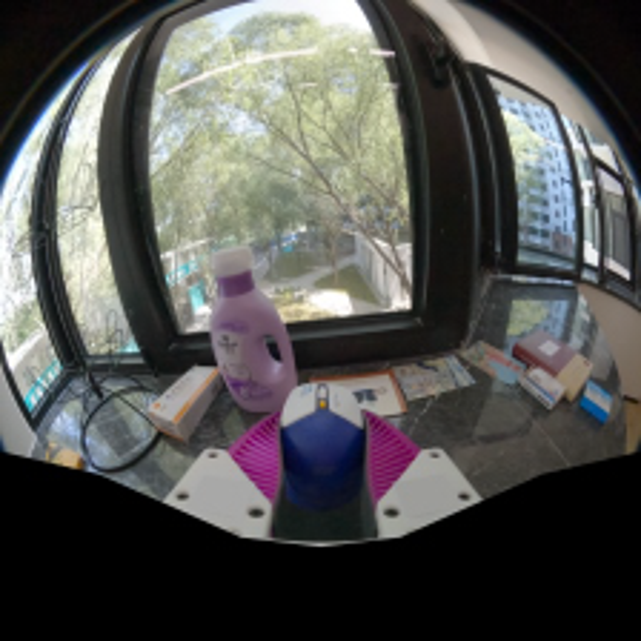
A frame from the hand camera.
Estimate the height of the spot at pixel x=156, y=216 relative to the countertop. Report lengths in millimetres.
It's 364 millimeters up.
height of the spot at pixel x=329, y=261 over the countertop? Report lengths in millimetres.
It's 203 millimeters up.
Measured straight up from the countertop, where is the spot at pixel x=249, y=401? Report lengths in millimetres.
Its height is 29 millimeters.
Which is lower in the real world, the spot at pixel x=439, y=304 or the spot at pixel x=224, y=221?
It's the spot at pixel x=439, y=304.
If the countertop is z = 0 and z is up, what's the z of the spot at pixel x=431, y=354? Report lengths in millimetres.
Its height is 0 millimeters.
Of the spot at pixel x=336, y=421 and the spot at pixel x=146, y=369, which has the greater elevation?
It's the spot at pixel x=336, y=421.
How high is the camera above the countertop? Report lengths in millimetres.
The camera is at 304 millimeters.
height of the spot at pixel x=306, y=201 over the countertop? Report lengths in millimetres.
Its height is 324 millimeters.
